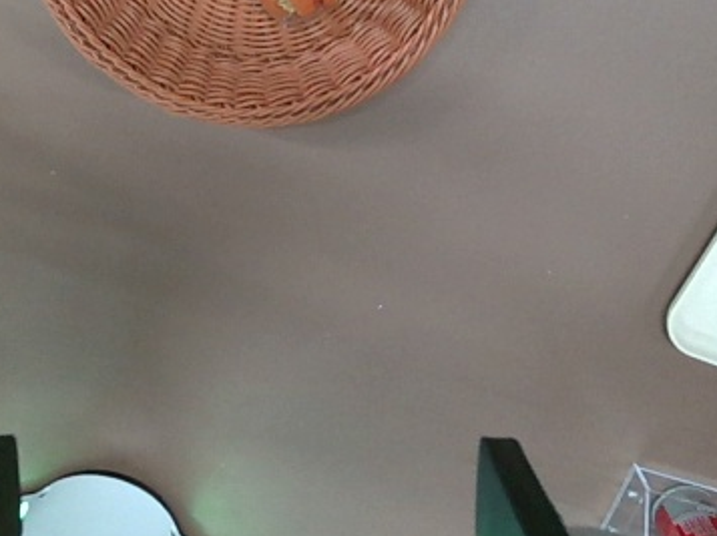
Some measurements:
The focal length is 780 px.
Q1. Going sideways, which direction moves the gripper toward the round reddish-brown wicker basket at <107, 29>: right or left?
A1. left

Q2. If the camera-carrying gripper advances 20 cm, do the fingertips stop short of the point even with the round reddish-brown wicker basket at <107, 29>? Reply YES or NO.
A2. YES

